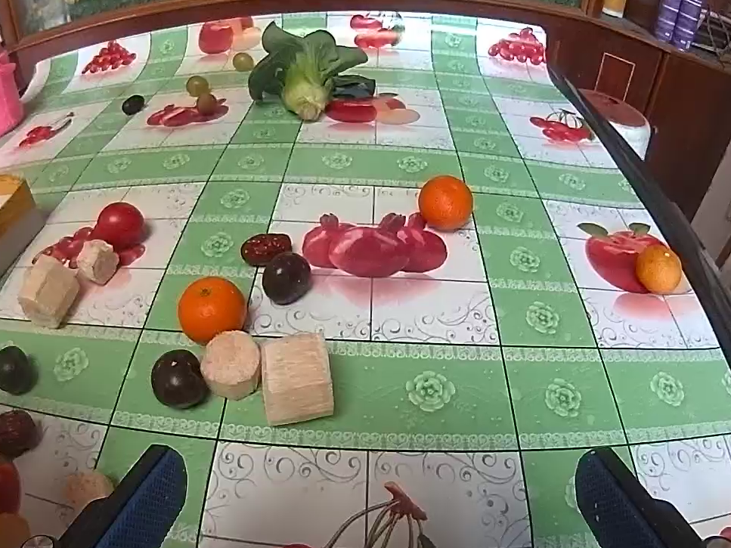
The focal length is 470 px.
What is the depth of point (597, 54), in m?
1.091
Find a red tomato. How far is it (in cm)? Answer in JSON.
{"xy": [119, 224], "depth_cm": 25.8}
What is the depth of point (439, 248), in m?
0.284
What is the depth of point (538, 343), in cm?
23.7
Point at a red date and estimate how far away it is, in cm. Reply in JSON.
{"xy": [258, 248], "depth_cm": 25.9}
